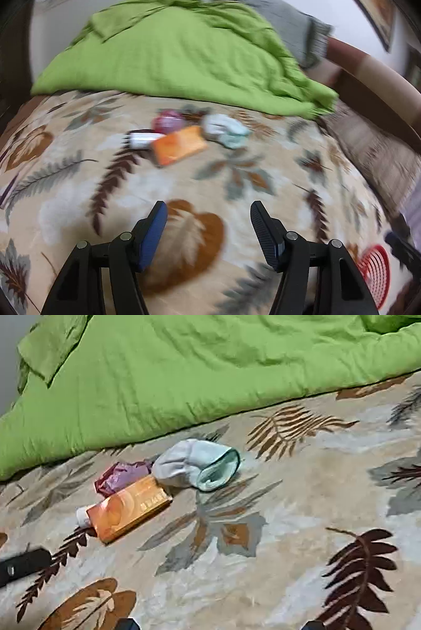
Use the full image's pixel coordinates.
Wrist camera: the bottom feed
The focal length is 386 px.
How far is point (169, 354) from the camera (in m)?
0.664
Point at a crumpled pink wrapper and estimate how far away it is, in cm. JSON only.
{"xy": [120, 475], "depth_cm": 49.8}
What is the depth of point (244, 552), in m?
0.359
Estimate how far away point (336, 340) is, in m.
0.583
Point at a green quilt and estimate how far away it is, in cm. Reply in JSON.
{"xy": [257, 316], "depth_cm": 61.8}
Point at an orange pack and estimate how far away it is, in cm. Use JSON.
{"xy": [133, 509], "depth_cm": 46.4}
